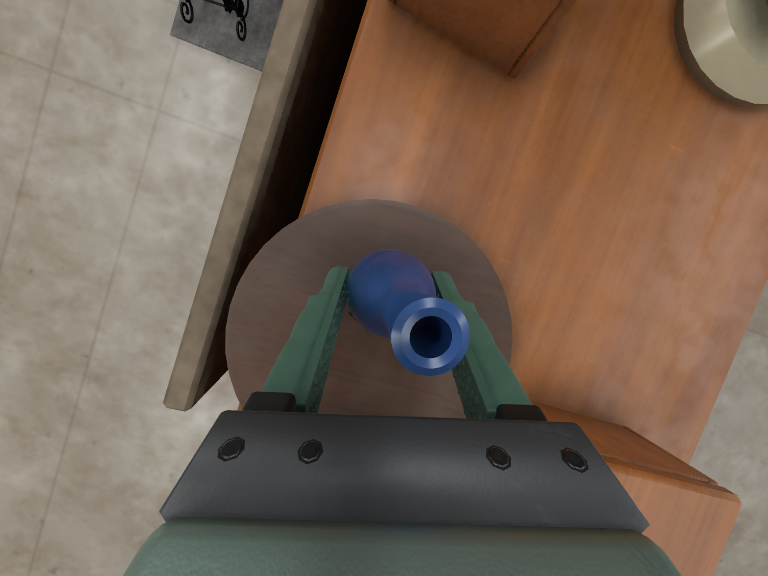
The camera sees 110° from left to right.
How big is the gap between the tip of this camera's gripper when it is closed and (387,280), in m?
0.063

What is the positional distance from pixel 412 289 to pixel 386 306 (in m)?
0.010

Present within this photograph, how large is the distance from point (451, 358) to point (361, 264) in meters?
0.087

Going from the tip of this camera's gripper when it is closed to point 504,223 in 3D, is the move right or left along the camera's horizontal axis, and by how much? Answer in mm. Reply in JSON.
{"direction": "right", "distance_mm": 93}

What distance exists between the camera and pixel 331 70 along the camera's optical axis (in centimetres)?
32.4

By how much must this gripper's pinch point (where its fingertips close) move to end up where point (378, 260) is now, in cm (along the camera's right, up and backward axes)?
(-0.6, 0.9, 4.3)

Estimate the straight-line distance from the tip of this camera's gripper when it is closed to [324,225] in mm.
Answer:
64

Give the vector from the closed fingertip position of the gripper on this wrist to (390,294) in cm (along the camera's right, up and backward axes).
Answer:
(-0.1, -0.6, 7.7)

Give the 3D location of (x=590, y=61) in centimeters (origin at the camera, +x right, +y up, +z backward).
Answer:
(16.0, 17.6, -20.9)

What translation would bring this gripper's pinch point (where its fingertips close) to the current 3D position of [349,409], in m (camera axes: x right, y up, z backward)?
(-0.031, -0.100, -0.045)

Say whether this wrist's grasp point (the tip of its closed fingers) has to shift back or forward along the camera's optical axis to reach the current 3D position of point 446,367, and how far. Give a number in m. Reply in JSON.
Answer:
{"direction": "back", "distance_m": 0.109}

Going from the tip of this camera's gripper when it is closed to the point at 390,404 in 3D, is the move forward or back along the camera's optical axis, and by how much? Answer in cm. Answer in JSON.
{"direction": "forward", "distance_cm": 4.7}

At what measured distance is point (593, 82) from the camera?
21.1 centimetres

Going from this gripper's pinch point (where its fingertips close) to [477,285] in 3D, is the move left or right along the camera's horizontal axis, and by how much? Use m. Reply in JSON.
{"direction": "right", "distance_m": 0.067}

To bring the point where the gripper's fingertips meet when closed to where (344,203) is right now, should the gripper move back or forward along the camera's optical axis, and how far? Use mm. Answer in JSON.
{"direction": "forward", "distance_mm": 19}

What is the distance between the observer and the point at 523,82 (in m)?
0.207

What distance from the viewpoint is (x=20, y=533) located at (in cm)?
88.0

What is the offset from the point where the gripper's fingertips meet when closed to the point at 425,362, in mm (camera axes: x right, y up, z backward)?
(6, -21, 109)

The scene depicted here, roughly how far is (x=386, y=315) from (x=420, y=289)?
0.024 meters

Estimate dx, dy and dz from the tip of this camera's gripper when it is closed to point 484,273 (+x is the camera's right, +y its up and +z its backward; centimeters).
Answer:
(7.1, 0.6, -3.2)
